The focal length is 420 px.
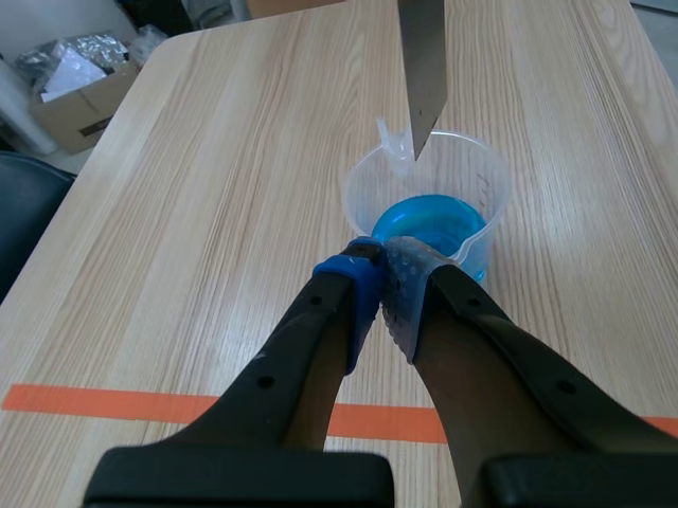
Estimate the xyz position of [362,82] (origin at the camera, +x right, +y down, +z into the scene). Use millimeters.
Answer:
(22, -197, 454)

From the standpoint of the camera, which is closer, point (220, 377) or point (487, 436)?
point (487, 436)

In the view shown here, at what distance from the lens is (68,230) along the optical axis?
1.400 feet

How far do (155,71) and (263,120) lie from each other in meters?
0.24

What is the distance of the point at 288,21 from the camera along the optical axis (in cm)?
57.3

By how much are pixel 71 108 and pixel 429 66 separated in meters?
2.16

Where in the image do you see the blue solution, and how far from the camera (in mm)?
[424, 217], 294 mm

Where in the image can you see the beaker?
(466, 159)

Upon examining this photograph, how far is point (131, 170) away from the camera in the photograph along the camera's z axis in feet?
1.50

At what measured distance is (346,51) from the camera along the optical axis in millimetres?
496

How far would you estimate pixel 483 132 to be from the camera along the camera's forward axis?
0.37m

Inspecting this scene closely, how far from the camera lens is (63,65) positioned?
182.4 cm

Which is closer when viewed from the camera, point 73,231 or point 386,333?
point 386,333

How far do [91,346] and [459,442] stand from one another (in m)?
0.34

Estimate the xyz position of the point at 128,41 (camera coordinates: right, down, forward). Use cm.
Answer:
(-107.0, -110.2, 206.3)

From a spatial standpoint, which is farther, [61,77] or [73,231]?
[61,77]

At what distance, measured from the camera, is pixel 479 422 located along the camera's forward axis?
0.07m

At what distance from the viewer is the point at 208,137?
46.2 centimetres

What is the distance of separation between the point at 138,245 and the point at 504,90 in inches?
14.87
